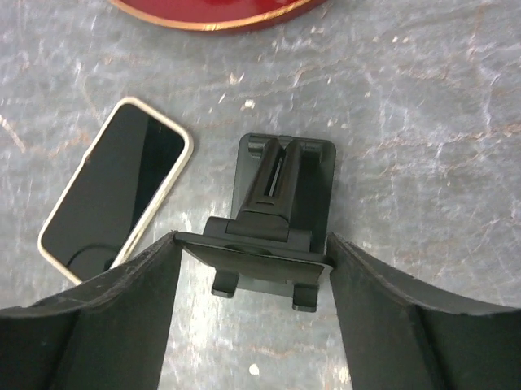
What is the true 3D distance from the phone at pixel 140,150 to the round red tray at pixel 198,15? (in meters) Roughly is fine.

Approximately 0.12m.

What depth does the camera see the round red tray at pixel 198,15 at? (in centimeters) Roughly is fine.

Depth: 25cm.

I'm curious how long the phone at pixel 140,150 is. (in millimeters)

Probably 152mm.

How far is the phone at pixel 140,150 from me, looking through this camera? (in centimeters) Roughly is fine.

The camera is 25cm from the phone at pixel 140,150.

